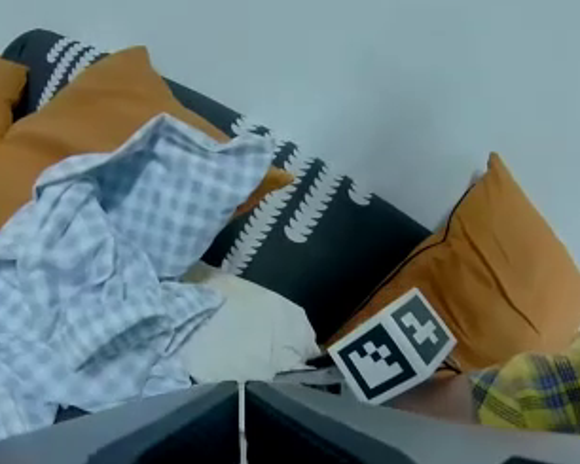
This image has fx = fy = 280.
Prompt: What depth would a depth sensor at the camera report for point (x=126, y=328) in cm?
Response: 17.7 centimeters

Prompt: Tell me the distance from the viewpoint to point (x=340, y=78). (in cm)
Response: 54.2 centimeters

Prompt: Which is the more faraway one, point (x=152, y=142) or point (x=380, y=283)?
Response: Point (x=380, y=283)

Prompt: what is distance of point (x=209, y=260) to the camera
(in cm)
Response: 56.5 centimeters

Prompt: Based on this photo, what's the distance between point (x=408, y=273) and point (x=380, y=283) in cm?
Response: 6.8 centimeters

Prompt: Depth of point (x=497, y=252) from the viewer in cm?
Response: 45.0 centimeters

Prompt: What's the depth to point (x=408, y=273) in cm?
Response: 49.5 centimeters

